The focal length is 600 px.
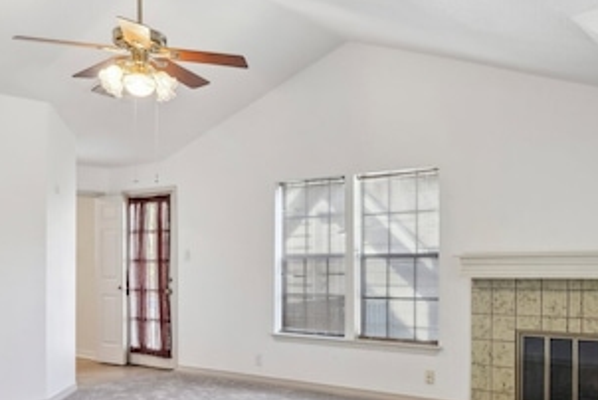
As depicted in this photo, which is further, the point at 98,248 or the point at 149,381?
the point at 98,248

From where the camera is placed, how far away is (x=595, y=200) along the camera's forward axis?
4011mm

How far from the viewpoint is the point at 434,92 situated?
4.98 meters

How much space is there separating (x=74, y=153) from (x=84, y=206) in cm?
237

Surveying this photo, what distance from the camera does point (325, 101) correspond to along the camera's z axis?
579 centimetres

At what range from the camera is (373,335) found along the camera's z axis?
5.33m

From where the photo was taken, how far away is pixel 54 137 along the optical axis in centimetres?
573

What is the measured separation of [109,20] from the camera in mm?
4593

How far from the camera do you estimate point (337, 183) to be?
18.9 ft

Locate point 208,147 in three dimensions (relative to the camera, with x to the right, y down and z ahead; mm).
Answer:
(-881, -519, 6795)

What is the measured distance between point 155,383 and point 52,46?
3.26 meters

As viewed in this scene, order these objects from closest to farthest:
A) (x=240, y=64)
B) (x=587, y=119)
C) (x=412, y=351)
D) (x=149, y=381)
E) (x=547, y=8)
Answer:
1. (x=547, y=8)
2. (x=240, y=64)
3. (x=587, y=119)
4. (x=412, y=351)
5. (x=149, y=381)

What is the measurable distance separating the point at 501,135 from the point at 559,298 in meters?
1.33

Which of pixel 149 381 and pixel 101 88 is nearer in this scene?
pixel 101 88

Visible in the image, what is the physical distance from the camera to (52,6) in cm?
437

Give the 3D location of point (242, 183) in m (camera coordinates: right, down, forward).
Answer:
(-0.52, -0.15, 6.44)

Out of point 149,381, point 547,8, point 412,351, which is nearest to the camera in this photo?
point 547,8

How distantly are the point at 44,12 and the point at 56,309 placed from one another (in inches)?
99.2

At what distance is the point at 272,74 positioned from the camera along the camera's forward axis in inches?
232

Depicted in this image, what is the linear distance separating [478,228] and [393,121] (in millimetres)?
1239

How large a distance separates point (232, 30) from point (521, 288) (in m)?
2.94

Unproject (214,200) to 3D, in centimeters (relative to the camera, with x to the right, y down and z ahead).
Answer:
(-82, 4, 669)

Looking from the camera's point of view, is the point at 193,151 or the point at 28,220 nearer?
the point at 28,220
